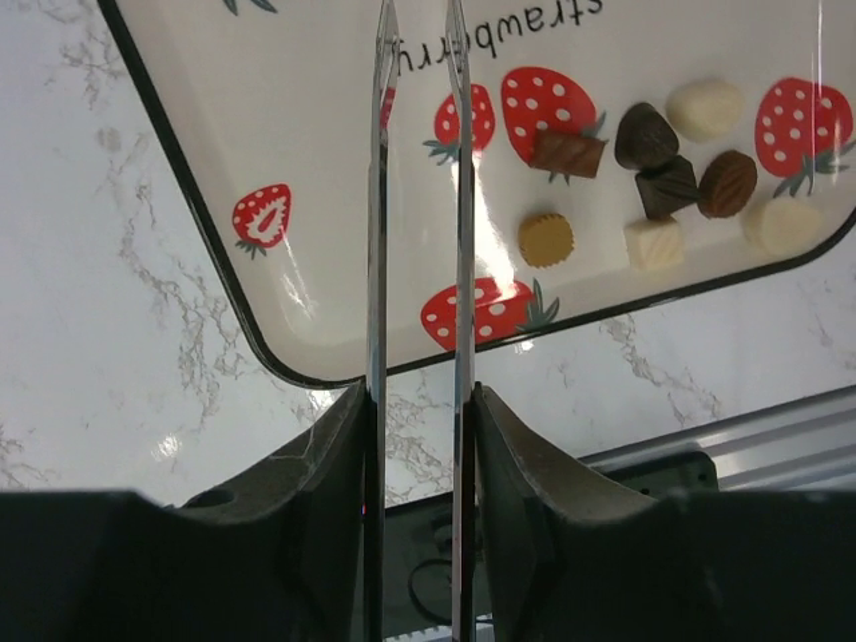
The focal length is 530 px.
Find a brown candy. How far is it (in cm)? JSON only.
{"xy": [729, 181], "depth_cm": 27.4}
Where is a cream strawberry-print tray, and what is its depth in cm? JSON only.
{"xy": [254, 87], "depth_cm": 26.8}
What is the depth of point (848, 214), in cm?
28.4
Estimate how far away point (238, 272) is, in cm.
29.5
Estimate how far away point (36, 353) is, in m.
0.33
